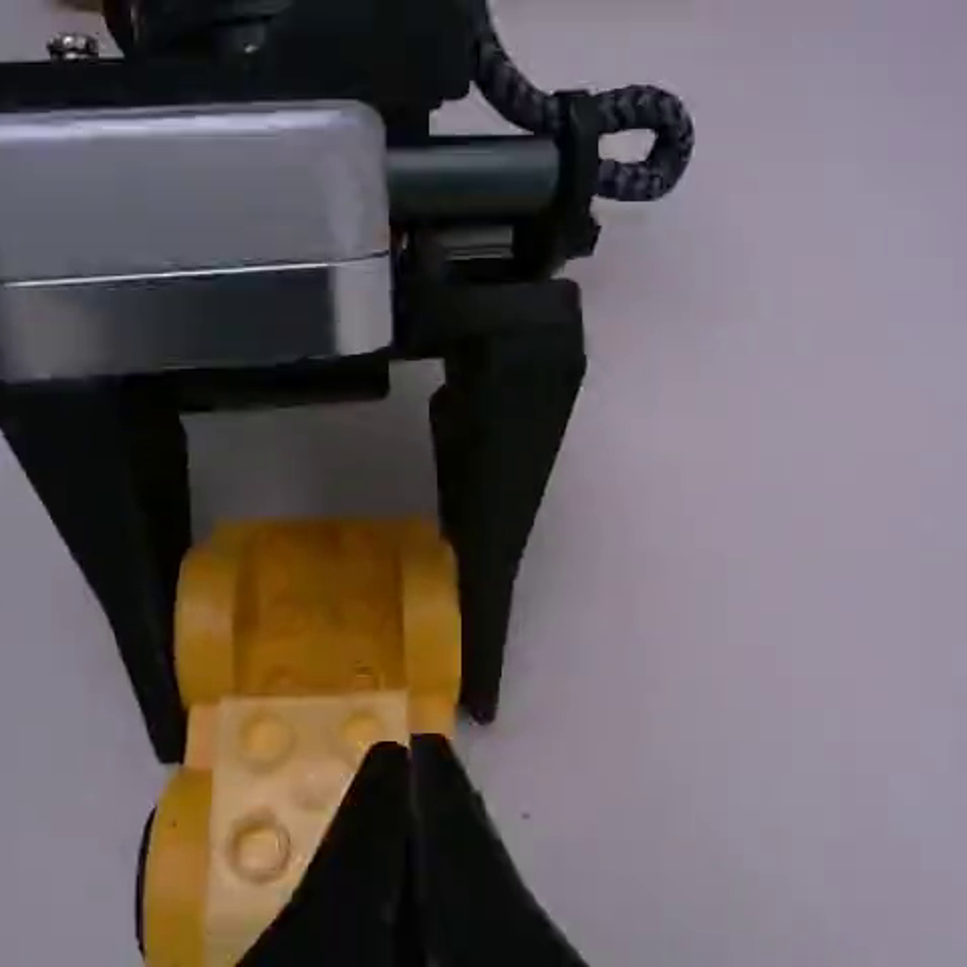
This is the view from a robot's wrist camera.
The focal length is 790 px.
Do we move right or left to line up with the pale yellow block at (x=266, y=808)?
left
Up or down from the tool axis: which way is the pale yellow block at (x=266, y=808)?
down
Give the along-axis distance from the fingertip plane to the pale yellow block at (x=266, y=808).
2.6 centimetres
